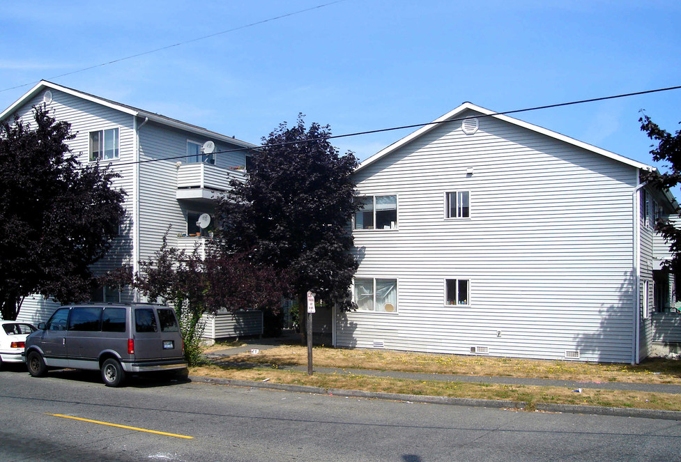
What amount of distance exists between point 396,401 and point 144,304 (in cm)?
655

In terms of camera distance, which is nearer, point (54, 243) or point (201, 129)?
point (54, 243)

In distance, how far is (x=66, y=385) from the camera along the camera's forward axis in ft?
49.9

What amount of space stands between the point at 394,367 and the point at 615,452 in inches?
375

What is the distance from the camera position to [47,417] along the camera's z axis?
1088 cm

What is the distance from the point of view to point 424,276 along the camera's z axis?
2188 cm

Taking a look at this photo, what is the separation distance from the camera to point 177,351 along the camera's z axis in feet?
51.4

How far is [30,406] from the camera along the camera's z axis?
12028 mm

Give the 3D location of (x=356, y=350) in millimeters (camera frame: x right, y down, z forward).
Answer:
(566, 4236, 22349)

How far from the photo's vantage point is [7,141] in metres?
21.5

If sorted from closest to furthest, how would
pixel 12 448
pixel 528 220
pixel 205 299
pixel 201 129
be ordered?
pixel 12 448
pixel 205 299
pixel 528 220
pixel 201 129

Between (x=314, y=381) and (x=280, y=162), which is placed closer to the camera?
(x=314, y=381)

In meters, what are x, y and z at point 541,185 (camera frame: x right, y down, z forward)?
(6.42, -1.47, 20.24)

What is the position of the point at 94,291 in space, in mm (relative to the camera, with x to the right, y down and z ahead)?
(-10001, 2465, 25501)

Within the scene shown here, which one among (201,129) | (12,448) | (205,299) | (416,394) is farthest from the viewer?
(201,129)

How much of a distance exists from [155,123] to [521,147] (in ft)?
47.3

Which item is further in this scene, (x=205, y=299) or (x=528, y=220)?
(x=528, y=220)

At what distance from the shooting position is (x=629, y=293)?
61.9 ft

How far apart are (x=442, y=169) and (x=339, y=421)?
41.6 feet

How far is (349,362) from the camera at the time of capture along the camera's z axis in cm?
1901

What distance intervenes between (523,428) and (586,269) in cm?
1017

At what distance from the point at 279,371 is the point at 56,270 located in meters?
9.35

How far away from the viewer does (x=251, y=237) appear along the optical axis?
2271cm
